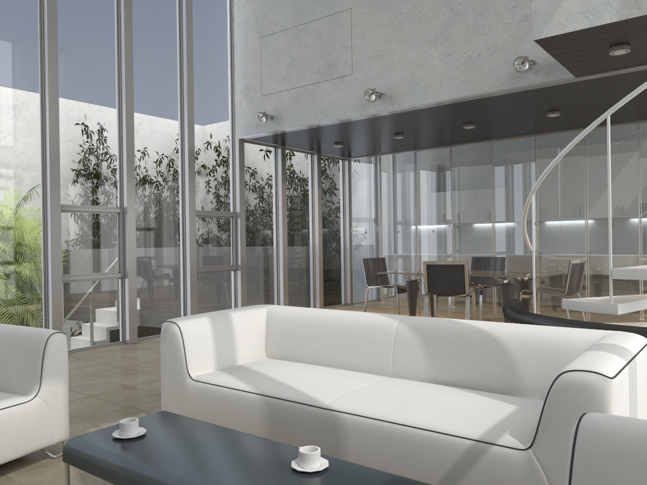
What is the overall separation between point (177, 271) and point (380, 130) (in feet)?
10.9

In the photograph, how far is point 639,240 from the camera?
739cm

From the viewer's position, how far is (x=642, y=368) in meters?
2.44

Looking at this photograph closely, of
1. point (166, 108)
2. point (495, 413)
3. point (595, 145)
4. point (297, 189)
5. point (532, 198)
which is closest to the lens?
point (495, 413)

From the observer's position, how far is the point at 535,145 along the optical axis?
819 centimetres

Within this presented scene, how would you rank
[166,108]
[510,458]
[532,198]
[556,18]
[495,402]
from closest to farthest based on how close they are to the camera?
[510,458], [495,402], [532,198], [556,18], [166,108]

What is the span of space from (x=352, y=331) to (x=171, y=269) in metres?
4.33

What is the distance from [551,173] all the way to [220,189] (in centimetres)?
475

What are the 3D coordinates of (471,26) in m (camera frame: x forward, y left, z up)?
(5.92, -1.56, 2.28)

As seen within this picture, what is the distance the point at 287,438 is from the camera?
9.44ft

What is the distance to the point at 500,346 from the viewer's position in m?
2.93

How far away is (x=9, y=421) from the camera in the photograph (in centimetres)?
283

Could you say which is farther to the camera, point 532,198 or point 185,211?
point 185,211

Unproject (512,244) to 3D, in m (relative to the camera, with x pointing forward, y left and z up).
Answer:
(8.45, -2.84, -0.03)

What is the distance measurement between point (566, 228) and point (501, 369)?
574cm

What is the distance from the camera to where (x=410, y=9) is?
6356 mm

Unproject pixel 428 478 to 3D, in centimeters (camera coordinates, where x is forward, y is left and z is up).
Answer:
(239, -45, -100)

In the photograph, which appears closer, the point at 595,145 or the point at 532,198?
the point at 532,198

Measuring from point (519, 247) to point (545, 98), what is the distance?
2852 mm

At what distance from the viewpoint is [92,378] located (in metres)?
4.94

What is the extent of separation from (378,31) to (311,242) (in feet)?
13.0

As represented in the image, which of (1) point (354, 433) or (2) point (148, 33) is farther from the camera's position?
(2) point (148, 33)

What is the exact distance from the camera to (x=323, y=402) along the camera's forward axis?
9.19 ft
